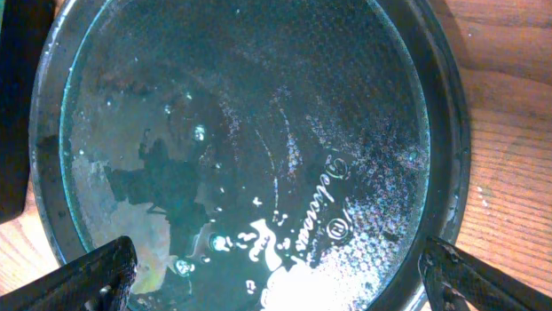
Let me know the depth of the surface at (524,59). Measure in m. 0.158
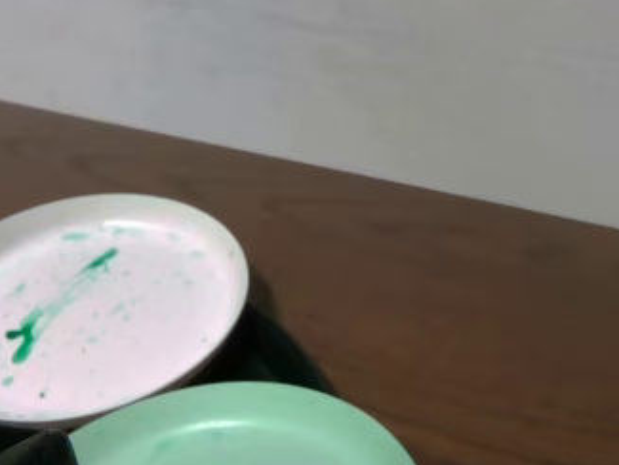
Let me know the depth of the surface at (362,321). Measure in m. 0.406
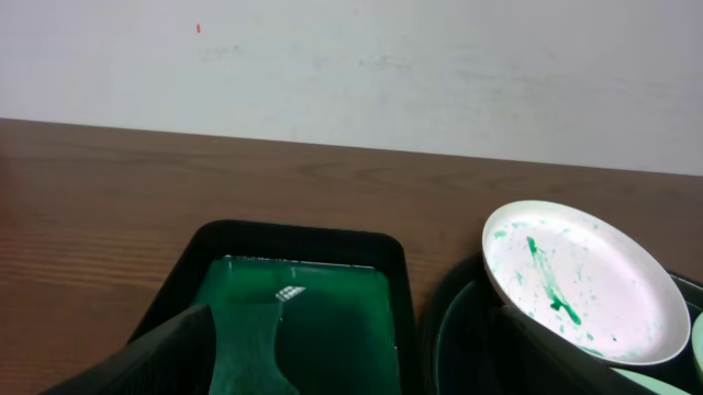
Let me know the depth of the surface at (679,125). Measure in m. 0.604
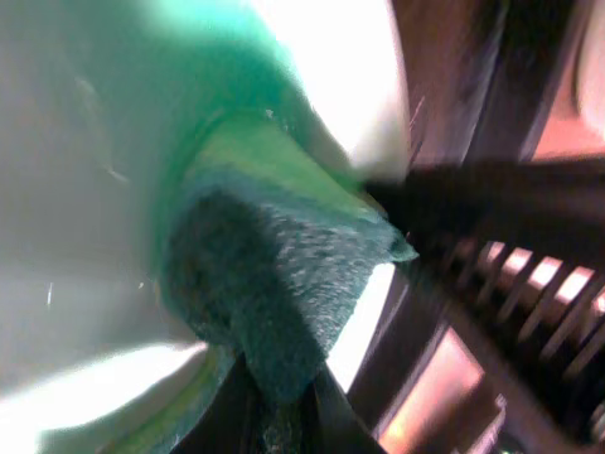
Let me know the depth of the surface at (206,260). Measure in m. 0.096
